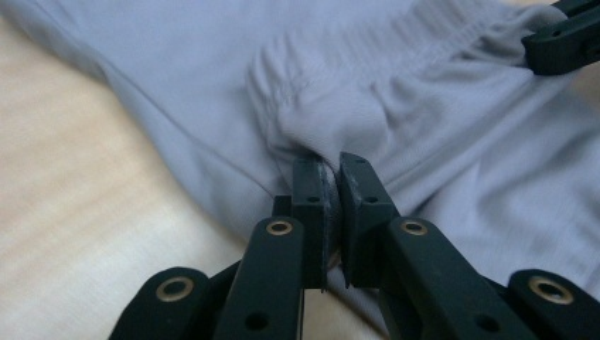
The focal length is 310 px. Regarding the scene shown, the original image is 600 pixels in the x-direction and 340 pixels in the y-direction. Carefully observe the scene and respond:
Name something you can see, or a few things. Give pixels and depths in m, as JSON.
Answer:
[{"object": "waistband", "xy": [347, 63], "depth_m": 0.139}]

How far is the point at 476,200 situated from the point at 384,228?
4.9 centimetres

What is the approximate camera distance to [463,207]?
0.100m

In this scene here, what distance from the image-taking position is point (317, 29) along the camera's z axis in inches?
6.42

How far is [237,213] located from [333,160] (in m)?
0.035

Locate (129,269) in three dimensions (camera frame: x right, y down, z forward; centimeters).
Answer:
(-6.2, 3.6, 11.1)

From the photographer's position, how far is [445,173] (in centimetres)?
10.5

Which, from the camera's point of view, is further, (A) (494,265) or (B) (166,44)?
(B) (166,44)

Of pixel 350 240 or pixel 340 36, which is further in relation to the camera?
pixel 340 36

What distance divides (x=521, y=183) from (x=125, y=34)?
0.184m

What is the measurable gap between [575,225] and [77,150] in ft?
0.638

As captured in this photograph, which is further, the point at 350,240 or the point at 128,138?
the point at 128,138

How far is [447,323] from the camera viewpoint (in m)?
0.046

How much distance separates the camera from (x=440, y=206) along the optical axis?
0.331ft

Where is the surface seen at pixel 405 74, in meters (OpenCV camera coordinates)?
(0.046, -0.042, 0.134)

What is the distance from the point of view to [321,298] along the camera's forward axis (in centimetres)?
8.9

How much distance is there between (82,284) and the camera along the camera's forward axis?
108 millimetres

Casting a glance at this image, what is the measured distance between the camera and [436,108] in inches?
4.50
